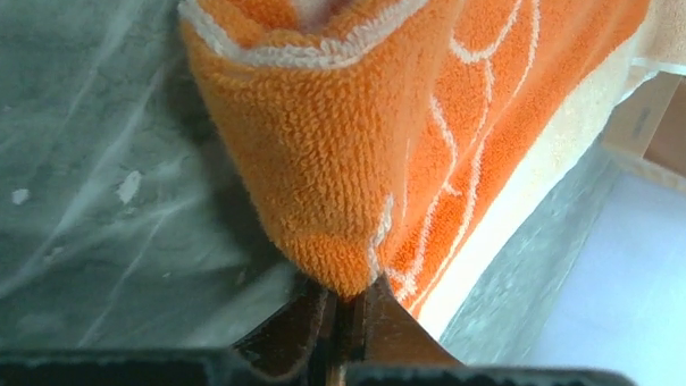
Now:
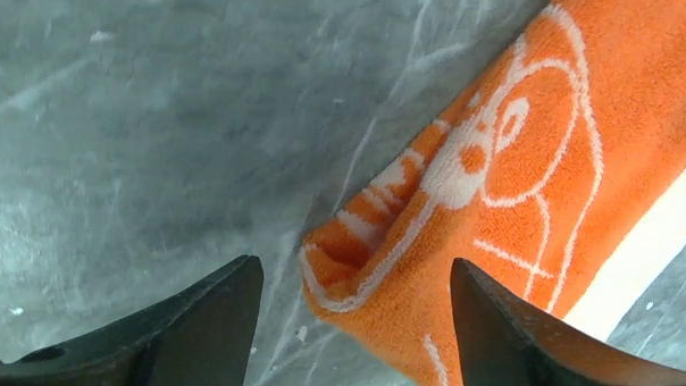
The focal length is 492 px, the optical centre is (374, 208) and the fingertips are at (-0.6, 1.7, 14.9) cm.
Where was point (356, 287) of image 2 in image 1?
[340, 31]
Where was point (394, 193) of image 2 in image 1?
out of view
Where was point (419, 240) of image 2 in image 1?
[435, 4]
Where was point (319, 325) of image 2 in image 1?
[165, 176]
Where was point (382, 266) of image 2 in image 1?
[391, 13]
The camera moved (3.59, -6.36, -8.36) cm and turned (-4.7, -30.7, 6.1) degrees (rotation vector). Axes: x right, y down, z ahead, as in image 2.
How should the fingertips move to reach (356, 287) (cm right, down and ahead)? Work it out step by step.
Same point in image 1: (340, 31)
Lens distortion: small
Without the rotation = (340, 31) rotated by (4.7, 30.7, -6.1) degrees = (600, -49)
Parallax in y = -49 − 287 = -336 px
Pixels from centre = -49 − 208 = -257 px
Depth = (focal length × move down − pixels from centre × move ahead) / parallax = (492 × (-6.36) − (-257) × (-8.36)) / (-336) = (-3129.12 − 2148.52) / (-336) = -5277.64 / (-336) = 15.7 cm
Right of the camera = (x − centre x) × depth / focal length = (356 − 374) × 15.7 / 492 = -0.6 cm
Down from the camera = (y − centre y) × depth / focal length = (287 − 208) × 15.7 / 492 = 2.5 cm
Offset = (right, down, depth) − fingertips = (-0.6, 2.5, 15.7) − (-0.6, 1.7, 14.9) = (0.0, 0.8, 0.8) cm
Would the fingertips close on that exact spot? maybe
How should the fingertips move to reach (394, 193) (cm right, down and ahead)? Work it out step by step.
Same point in image 1: out of view, so can't triangulate
Estimated depth ≈ 17.6 cm
Right of the camera = (x − centre x) × depth / focal length = (394 − 374) × 17.6 / 492 = 0.7 cm
Down from the camera = (y − centre y) × depth / focal length = (193 − 208) × 17.6 / 492 = -0.5 cm
Offset = (right, down, depth) − fingertips = (0.7, -0.5, 17.6) − (-0.6, 1.7, 14.9) = (1.3, -2.2, 2.7) cm
Would the fingertips close on that exact spot? no
